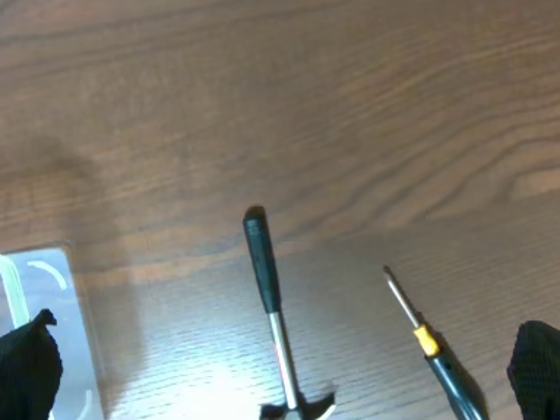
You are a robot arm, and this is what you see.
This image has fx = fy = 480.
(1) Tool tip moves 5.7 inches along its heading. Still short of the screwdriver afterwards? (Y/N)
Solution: Y
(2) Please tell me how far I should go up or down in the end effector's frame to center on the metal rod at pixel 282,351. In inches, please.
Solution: Down: 9 inches
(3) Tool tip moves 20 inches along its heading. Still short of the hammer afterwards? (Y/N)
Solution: N
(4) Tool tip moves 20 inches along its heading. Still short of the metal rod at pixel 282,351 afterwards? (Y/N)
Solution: N
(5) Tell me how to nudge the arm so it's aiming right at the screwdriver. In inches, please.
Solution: Right: 5 inches, down: 9 inches
